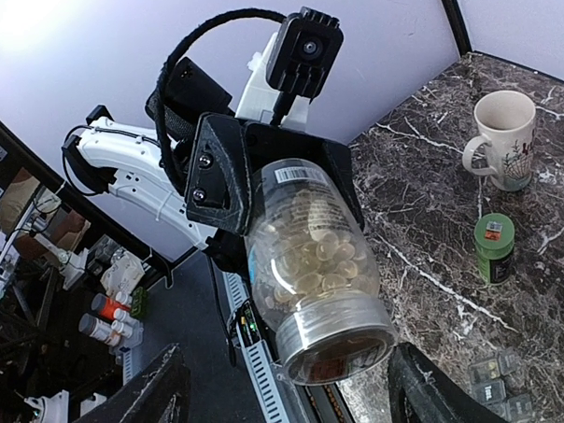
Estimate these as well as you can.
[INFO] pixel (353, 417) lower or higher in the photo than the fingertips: lower
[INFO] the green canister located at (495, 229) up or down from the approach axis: down
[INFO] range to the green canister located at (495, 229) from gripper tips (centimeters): 32.2
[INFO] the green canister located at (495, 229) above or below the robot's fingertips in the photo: above
